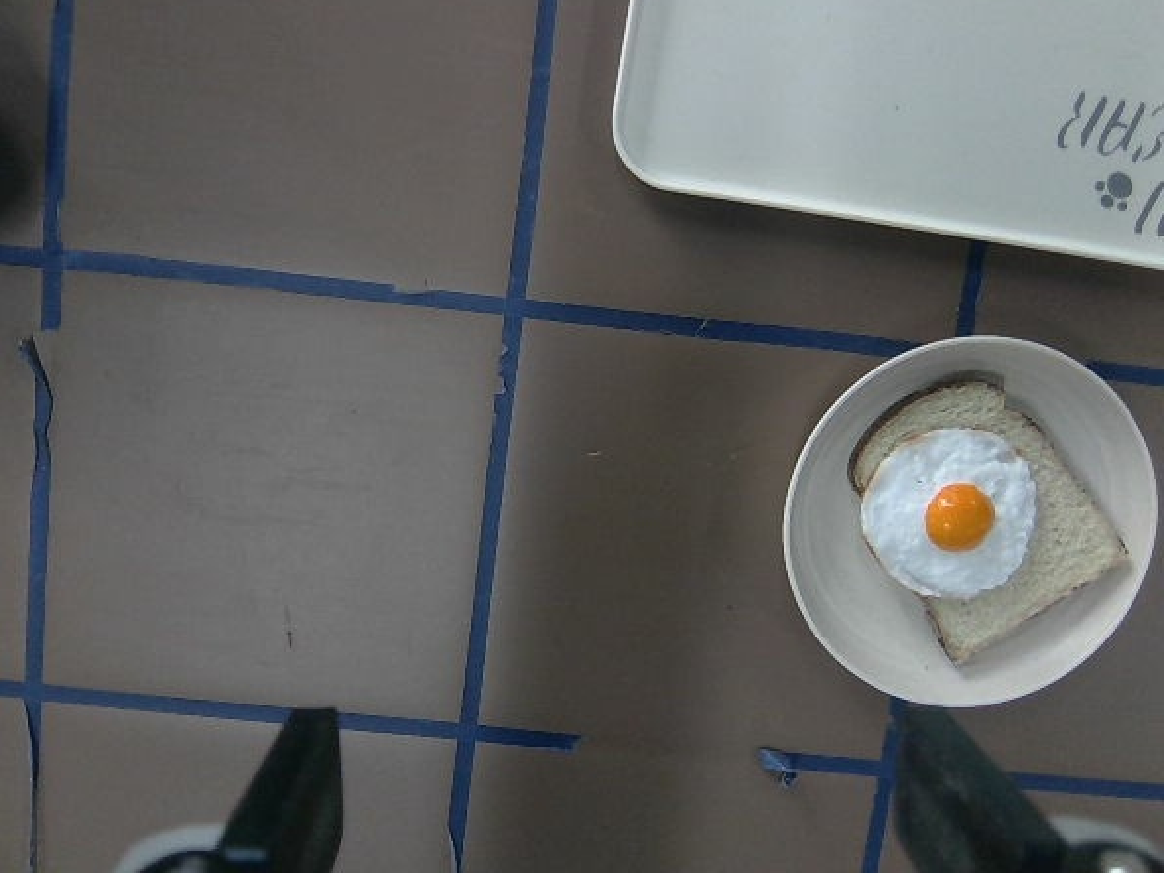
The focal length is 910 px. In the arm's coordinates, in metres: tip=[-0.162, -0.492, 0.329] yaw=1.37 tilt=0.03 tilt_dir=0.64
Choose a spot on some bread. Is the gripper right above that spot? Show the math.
Bread: at (1074, 546)
Going straight down, the gripper lands at: (549, 432)
Error right in the image ≈ 0.279 m
Error up in the image ≈ -0.061 m
Image right, in the arm's axes = (cos(yaw), sin(yaw)) = (cos(1.37), sin(1.37)) = (0.199, 0.980)
Image up, in the arm's axes = (-sin(yaw), cos(yaw)) = (-0.980, 0.199)
Move = error right * image right + error up * image up = 0.279 * (0.199, 0.980) + (-0.061) * (-0.980, 0.199) = (0.115, 0.261) m
Goal = tip + move = (-0.162, -0.492) + (0.115, 0.261) = (-0.047, -0.231) m
Distance to move = sqrt(0.115^2 + 0.261^2) = 0.285 m
Lined up (within 0.02 m)? 0.285 >= 0.02, so no
